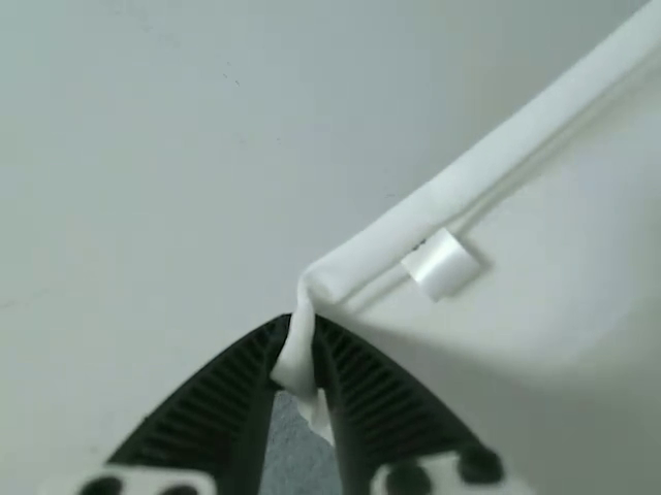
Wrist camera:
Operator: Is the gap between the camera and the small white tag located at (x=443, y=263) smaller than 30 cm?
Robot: yes
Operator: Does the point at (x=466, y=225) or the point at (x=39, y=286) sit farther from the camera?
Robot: the point at (x=39, y=286)
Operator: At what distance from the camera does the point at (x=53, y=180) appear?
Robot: 28 cm
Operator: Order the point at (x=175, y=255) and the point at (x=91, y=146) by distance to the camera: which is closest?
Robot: the point at (x=91, y=146)
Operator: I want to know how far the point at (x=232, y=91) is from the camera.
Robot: 28 cm
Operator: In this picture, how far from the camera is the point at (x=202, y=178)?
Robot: 30 cm
